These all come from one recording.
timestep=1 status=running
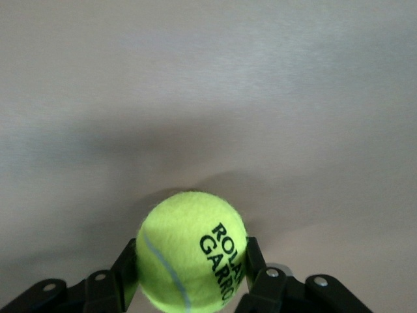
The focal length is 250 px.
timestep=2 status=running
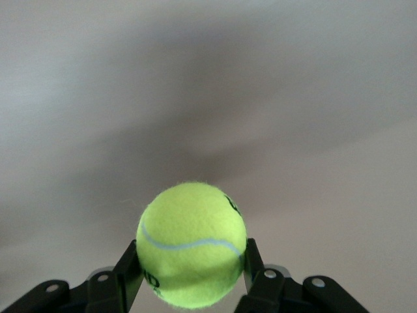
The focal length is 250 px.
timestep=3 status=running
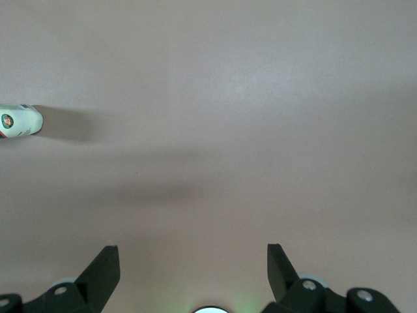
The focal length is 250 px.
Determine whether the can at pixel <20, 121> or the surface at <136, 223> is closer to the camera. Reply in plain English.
The can at pixel <20, 121> is in front.
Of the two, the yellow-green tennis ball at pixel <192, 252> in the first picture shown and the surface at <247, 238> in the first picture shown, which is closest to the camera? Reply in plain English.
Pretty sure it's the yellow-green tennis ball at pixel <192, 252> in the first picture shown.
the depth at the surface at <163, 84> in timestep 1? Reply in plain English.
6.3 inches, roughly.
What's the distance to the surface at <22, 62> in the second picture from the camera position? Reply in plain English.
Maybe 9.0 inches.
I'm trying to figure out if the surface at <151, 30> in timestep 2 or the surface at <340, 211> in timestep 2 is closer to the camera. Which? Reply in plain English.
The surface at <151, 30> in timestep 2 is in front.
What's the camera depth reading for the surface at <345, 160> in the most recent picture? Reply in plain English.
It's roughly 24.3 inches from the lens.
